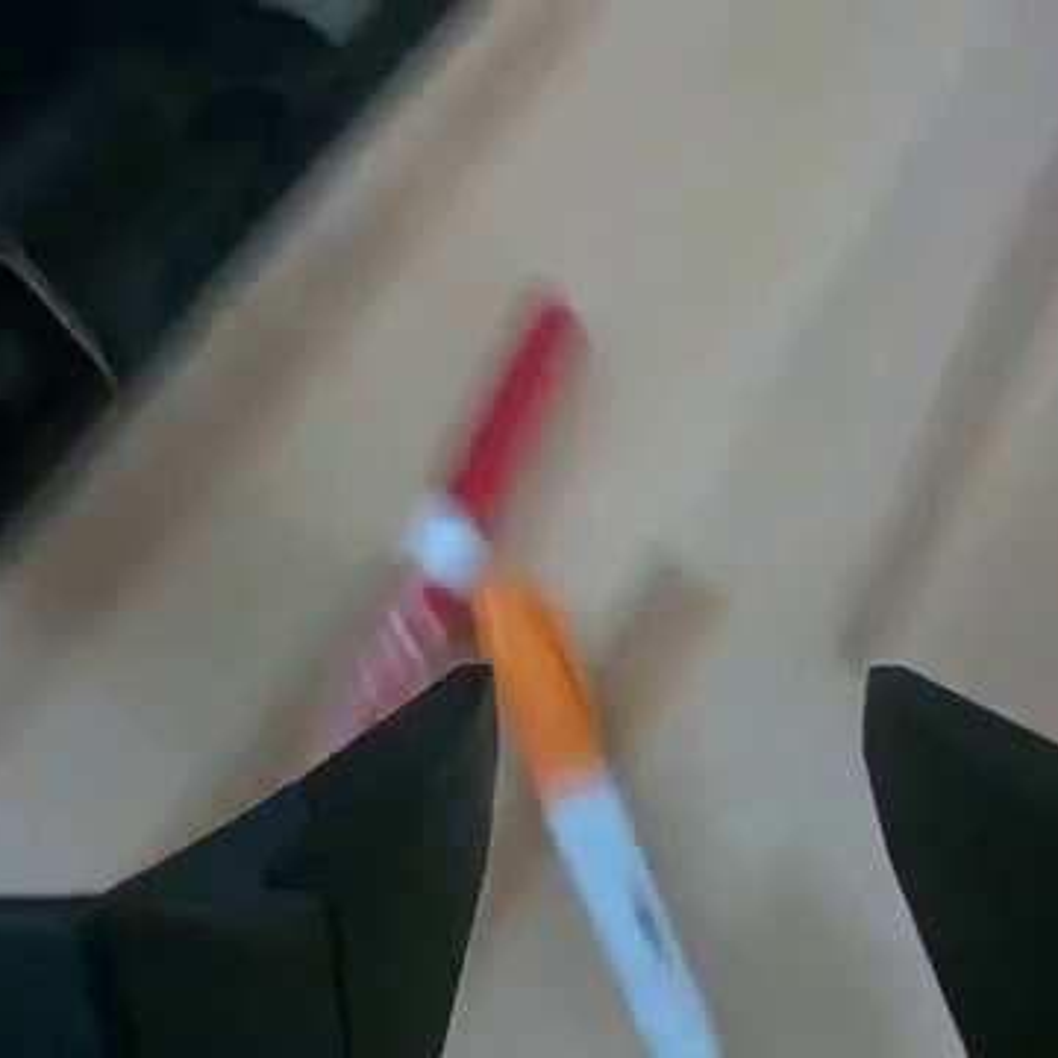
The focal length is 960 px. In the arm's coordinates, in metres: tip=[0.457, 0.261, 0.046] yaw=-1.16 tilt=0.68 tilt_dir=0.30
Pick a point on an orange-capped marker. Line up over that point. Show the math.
Orange-capped marker: pixel (545, 700)
Where the gripper would land: (632, 743)
Offset right in the picture ≈ -0.015 m
Offset up in the picture ≈ 0.006 m
Picture right, in the arm's axes = (cos(yaw), sin(yaw)) = (cos(-1.16), sin(-1.16)) = (0.399, -0.917)
Picture up, in the arm's axes = (-sin(yaw), cos(yaw)) = (0.917, 0.399)
Move = offset right × picture right + offset up × picture up = -0.015 × (0.399, -0.917) + 0.006 × (0.917, 0.399) = (0.000, 0.016) m
Target = tip + move = (0.457, 0.261) + (0.000, 0.016) = (0.457, 0.277) m
Distance to move = √(0.000² + 0.016²) = 0.016 m
Lined up to begin with (within 0.02 m)? 0.016 < 0.02, so yes
